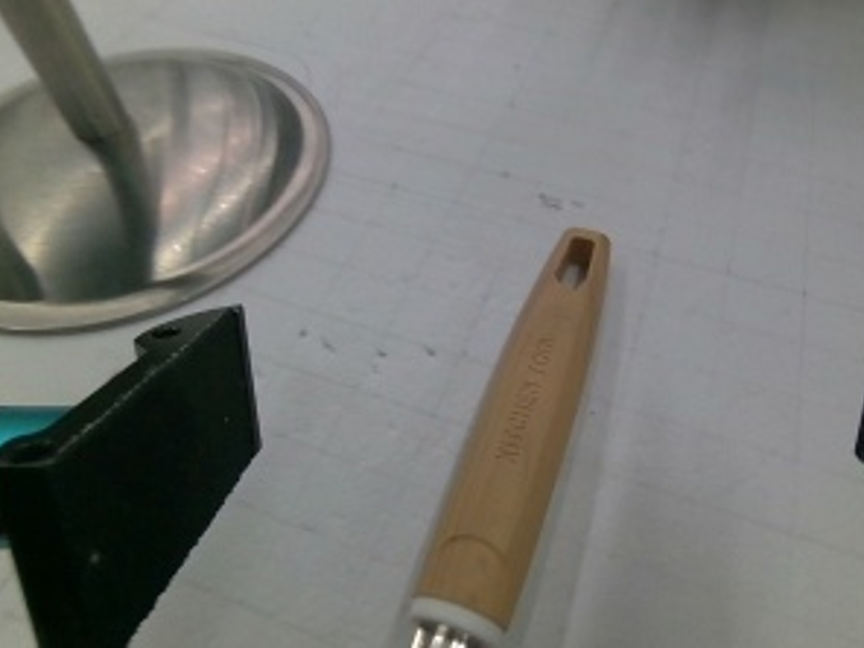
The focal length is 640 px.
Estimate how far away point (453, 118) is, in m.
0.254
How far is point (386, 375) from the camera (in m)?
0.181
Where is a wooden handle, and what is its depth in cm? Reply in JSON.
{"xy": [486, 532], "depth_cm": 13.6}
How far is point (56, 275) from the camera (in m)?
0.194
